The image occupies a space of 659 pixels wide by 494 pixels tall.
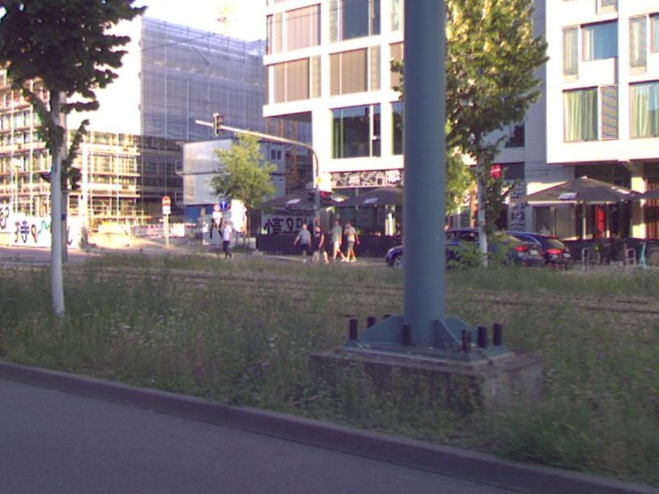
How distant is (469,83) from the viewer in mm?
17696

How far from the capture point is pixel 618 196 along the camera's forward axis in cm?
3508

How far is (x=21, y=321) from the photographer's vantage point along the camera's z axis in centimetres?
873

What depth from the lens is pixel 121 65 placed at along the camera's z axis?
31.9 feet

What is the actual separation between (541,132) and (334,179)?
12.9 metres

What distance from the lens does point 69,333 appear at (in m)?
8.74

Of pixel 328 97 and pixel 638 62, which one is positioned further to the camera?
pixel 328 97

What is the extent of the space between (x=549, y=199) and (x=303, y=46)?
20.5 meters

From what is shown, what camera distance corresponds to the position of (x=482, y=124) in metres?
18.2

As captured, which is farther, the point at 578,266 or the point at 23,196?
the point at 23,196

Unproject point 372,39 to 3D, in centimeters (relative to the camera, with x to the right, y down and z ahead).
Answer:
(238, -1151, 4692)

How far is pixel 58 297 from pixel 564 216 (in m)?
34.5

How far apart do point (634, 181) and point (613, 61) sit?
5.39m

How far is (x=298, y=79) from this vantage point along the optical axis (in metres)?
50.3

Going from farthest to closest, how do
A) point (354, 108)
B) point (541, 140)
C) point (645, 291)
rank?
point (354, 108), point (541, 140), point (645, 291)

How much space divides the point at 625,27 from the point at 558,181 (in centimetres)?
761

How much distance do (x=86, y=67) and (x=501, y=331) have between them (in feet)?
18.4

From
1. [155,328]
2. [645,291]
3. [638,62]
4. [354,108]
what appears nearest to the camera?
[155,328]

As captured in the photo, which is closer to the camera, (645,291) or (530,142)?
(645,291)

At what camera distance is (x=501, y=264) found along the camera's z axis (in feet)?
60.7

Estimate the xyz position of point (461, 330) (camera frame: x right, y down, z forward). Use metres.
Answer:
(0.97, 0.60, 6.31)

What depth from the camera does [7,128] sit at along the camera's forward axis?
249 ft

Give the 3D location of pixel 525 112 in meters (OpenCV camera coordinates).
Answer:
(4.18, -2.81, 18.01)
